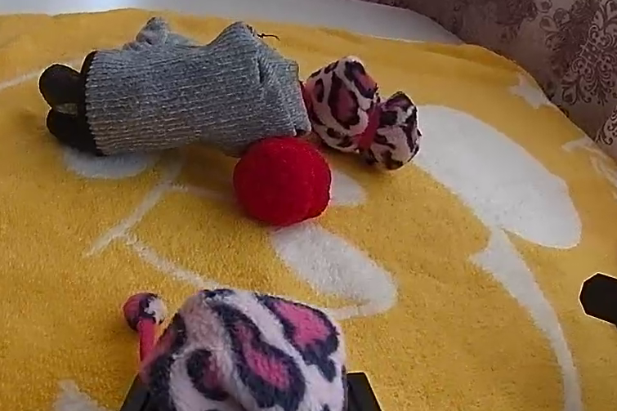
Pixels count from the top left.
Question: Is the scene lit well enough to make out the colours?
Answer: Yes, it's well lit

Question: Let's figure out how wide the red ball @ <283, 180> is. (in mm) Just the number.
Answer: 41

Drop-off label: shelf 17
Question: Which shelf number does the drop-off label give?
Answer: Shelf 17

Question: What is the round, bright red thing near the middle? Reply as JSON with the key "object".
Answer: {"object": "ball"}

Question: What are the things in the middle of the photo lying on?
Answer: They are lying on a yellow cloth with white patterns.

